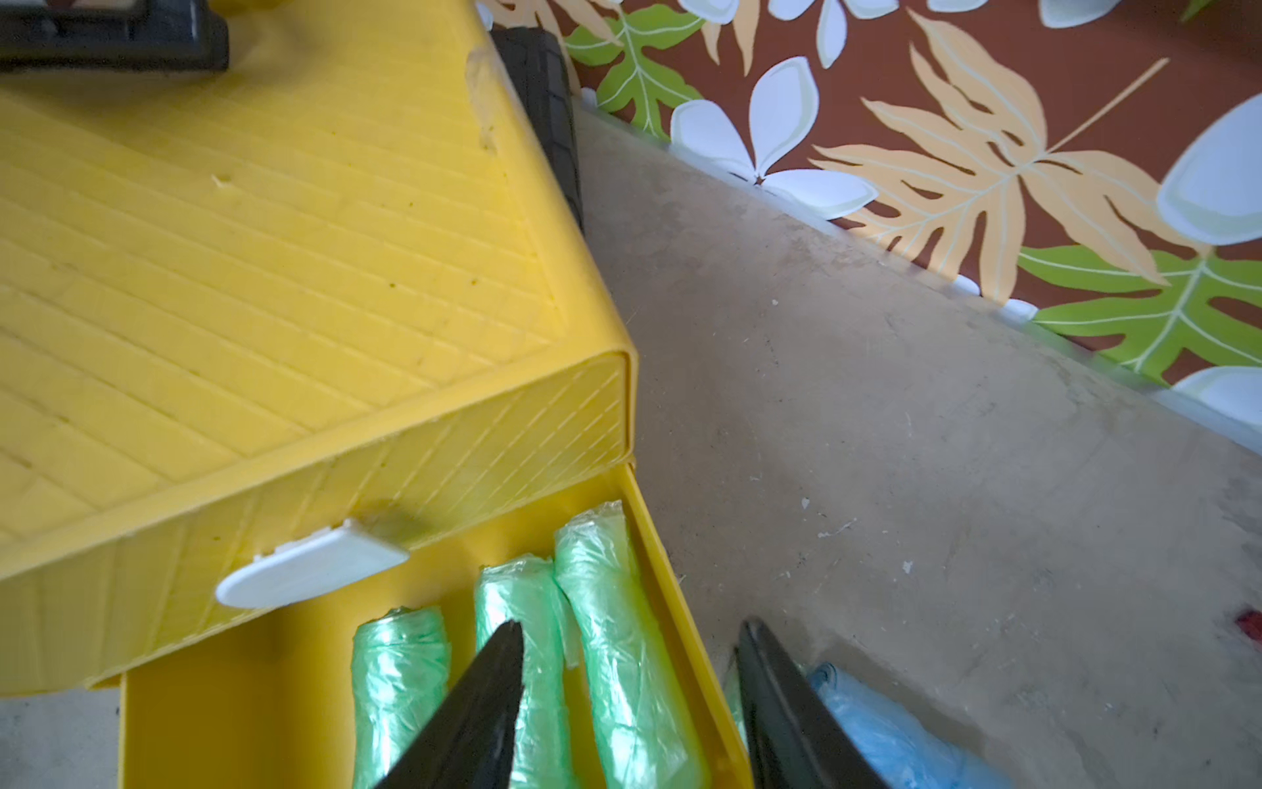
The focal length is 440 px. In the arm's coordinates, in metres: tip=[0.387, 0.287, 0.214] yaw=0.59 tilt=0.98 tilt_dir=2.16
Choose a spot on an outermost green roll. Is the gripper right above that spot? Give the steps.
Outermost green roll: at (618, 615)
Where the gripper would land: (630, 654)
Gap right in the image ≈ -0.005 m
Gap up in the image ≈ 0.013 m
Image right, in the arm's axes = (cos(yaw), sin(yaw)) = (cos(0.59), sin(0.59)) = (0.831, 0.556)
Image up, in the arm's axes = (-sin(yaw), cos(yaw)) = (-0.556, 0.831)
Move = gap right * image right + gap up * image up = -0.005 * (0.831, 0.556) + 0.013 * (-0.556, 0.831) = (-0.011, 0.008) m
Target = tip + move = (0.387, 0.287) + (-0.011, 0.008) = (0.376, 0.295) m
Distance to move = sqrt((-0.011)^2 + 0.008^2) = 0.014 m
Lined up (within 0.02 m)? 0.014 < 0.02, so yes
